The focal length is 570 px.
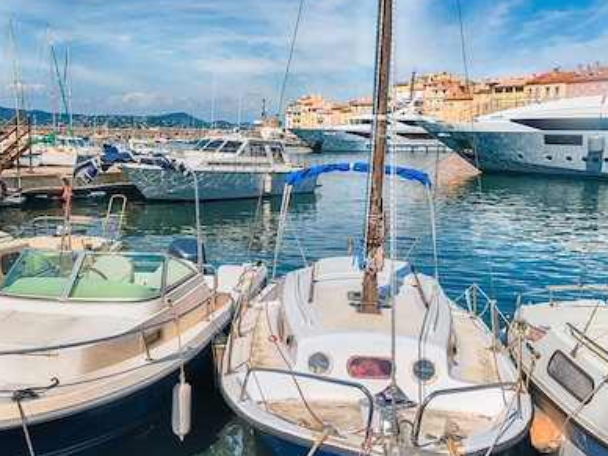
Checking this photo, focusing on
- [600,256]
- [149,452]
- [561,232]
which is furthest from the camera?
[561,232]

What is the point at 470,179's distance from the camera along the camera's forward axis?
52121 mm

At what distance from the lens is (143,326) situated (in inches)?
278

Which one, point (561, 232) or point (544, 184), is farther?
point (544, 184)

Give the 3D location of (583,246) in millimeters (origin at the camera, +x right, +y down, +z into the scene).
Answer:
(10935, 787, 23158)

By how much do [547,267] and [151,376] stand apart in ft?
53.3

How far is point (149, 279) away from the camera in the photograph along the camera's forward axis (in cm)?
829

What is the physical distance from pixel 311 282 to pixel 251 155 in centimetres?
2793

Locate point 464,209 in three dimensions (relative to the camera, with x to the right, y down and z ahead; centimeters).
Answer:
(924, -103, 3377)

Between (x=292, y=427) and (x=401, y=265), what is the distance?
507 centimetres

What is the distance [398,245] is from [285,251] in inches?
177

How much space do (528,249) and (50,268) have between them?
18898 millimetres

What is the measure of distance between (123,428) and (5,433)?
148cm

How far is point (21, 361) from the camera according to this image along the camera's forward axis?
6.20m

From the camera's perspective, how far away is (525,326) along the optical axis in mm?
8758

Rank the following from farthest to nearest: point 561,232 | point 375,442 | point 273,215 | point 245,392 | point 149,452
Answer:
1. point 273,215
2. point 561,232
3. point 149,452
4. point 245,392
5. point 375,442

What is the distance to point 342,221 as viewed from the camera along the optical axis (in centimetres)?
2968

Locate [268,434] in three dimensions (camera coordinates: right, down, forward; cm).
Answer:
(-38, 221, 590)

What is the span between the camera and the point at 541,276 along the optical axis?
59.9ft

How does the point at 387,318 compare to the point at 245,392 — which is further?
the point at 387,318

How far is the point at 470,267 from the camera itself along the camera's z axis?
19512 millimetres

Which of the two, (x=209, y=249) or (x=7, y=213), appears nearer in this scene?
(x=209, y=249)
